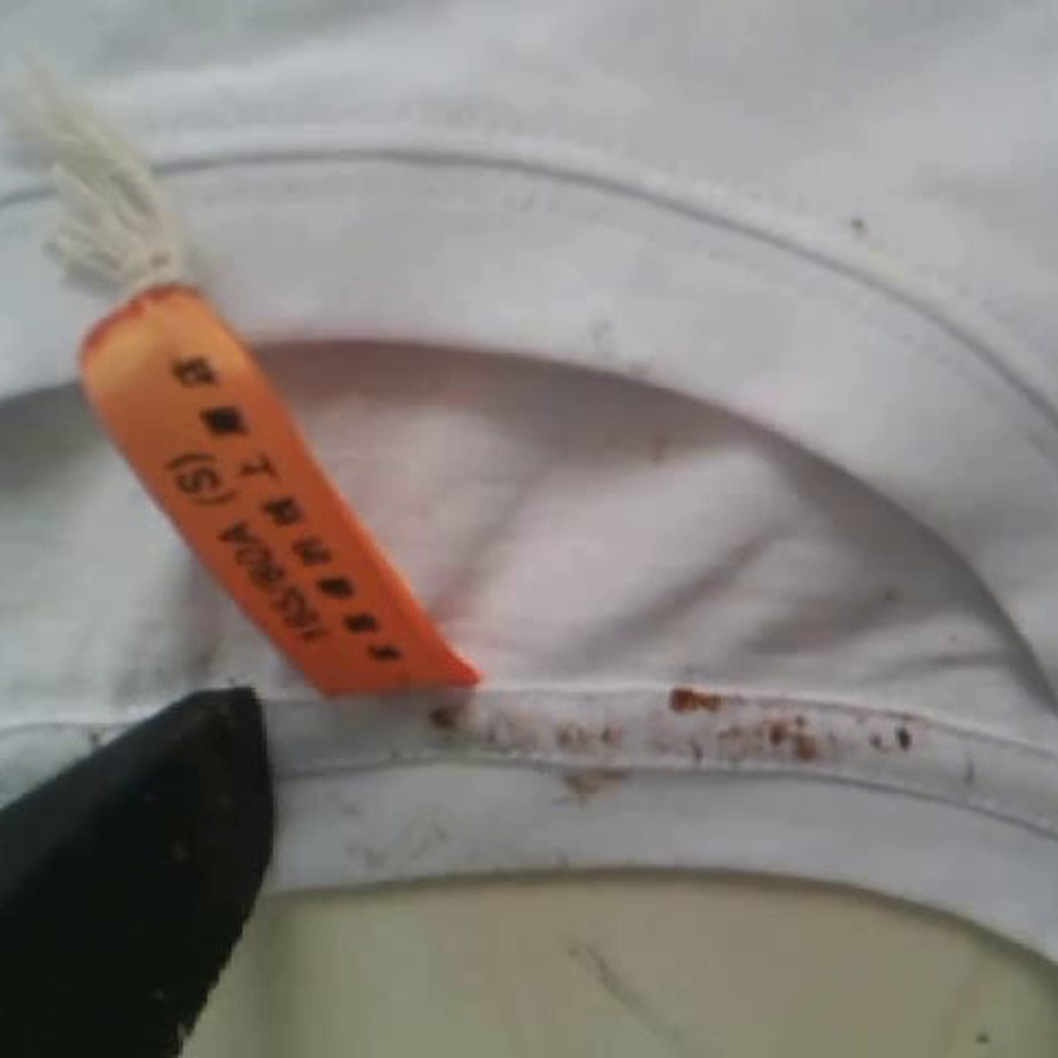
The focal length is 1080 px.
How long would the orange tag at pixel (261, 497) be if I held it up to a ruler in cm?
=> 4.6 cm.
What's farther from the viewpoint: the orange tag at pixel (261, 497) or the collar at pixel (715, 761)?
=> The collar.
how wide the orange tag at pixel (261, 497) is in cm?
=> 1.4 cm.
